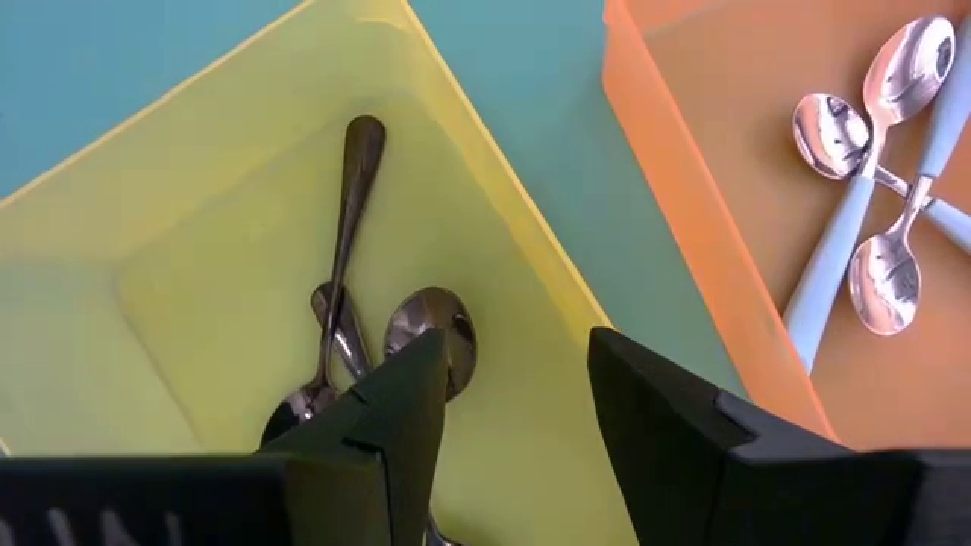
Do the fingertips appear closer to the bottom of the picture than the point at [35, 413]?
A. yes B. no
B.
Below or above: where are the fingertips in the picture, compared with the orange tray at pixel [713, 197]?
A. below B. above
A.
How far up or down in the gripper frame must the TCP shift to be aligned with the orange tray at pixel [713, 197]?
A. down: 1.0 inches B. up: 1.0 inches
B.
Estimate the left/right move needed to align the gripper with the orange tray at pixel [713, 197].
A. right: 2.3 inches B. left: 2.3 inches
A.
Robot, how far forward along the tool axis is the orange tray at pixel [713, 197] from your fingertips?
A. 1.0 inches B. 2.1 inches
B.
